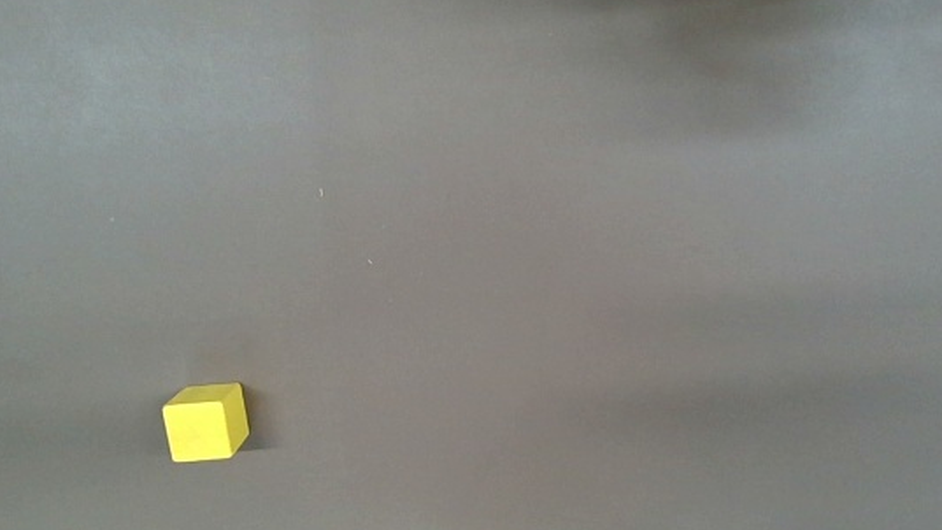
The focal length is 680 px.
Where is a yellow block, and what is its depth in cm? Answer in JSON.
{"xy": [204, 418], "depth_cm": 53.8}
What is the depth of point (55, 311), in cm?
57.0
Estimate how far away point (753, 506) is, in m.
0.616
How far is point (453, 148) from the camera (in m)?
0.544
